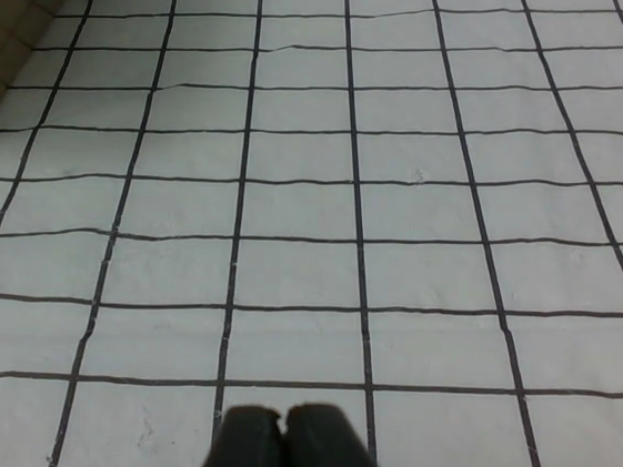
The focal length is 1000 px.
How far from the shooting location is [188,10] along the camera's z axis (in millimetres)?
555

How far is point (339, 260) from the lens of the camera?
1.266 ft

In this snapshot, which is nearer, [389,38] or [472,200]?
[472,200]

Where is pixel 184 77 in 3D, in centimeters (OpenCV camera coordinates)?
(-6.3, -7.8, 49.5)

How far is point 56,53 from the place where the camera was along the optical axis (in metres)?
0.51

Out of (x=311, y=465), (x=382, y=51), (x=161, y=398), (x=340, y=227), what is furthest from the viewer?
(x=382, y=51)

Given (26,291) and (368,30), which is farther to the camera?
(368,30)

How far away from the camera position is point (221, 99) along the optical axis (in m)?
0.48

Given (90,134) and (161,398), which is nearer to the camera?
(161,398)

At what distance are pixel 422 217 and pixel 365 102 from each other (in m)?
0.09

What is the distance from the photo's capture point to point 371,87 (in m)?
0.49

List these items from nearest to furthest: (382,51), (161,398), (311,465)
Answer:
(311,465), (161,398), (382,51)

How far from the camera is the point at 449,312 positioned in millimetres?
364

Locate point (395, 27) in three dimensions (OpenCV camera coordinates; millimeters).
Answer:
(45, -110, 538)

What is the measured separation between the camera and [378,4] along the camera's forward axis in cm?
56.0

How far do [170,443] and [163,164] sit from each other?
155 millimetres

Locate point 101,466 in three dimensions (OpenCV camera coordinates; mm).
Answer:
(-64, 71, 305)

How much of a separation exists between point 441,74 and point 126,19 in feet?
0.58

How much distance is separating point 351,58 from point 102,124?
5.24 inches

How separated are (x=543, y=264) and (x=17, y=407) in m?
0.20

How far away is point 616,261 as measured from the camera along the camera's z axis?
387mm

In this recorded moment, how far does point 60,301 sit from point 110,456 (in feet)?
0.25

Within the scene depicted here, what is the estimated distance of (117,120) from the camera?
0.46 meters
